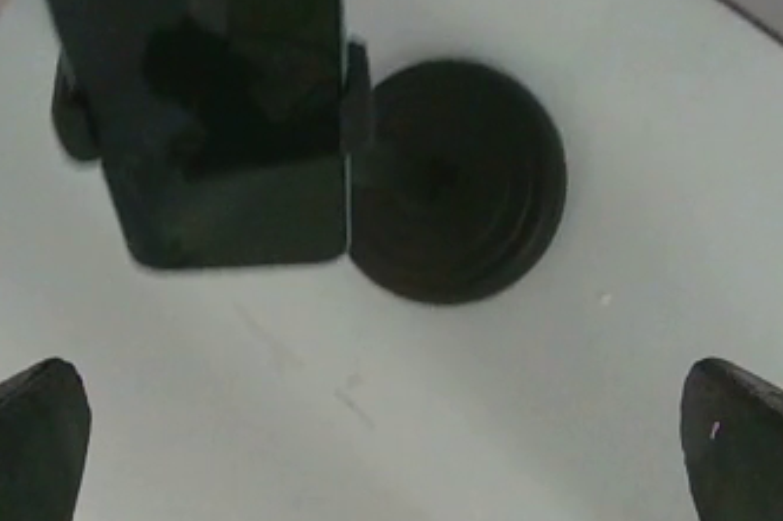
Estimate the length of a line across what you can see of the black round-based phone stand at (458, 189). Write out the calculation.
Actual span ≈ 11.1 cm
Opposite edges: (446, 305), (473, 61)
Apparent span = √((473 − 446)² + (305 − 61)²) = 245 px
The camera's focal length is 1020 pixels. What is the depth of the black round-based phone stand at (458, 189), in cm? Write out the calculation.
Depth = focal length × actual span / apparent span = 1020 × 11.1 / 245 = 46.2 cm
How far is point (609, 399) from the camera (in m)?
0.44
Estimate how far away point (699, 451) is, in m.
0.14
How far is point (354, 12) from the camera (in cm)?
49.6
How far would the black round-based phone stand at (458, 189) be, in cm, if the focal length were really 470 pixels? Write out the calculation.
Depth = focal length × actual span / apparent span = 470 × 11.1 / 245 = 21.3 cm
